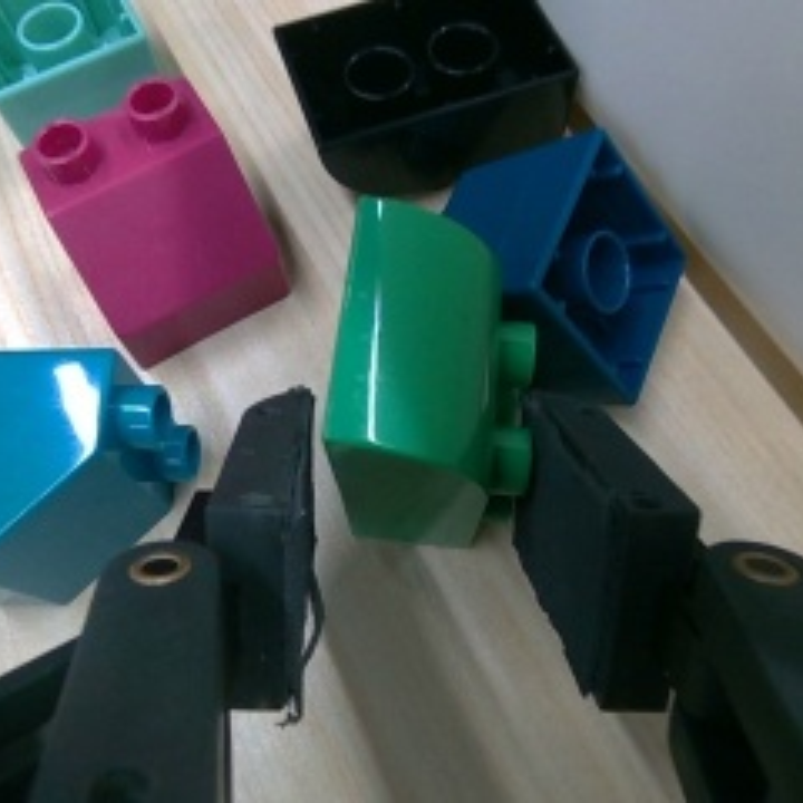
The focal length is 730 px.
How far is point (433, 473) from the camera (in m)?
0.079
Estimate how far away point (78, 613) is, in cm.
11.9
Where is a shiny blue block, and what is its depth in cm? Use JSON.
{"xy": [45, 453], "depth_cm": 9.6}
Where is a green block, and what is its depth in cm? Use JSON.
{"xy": [429, 373], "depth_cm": 7.9}
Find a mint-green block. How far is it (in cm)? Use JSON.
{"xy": [61, 55], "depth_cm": 14.2}
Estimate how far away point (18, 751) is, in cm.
6.2
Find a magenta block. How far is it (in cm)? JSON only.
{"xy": [135, 175], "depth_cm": 11.7}
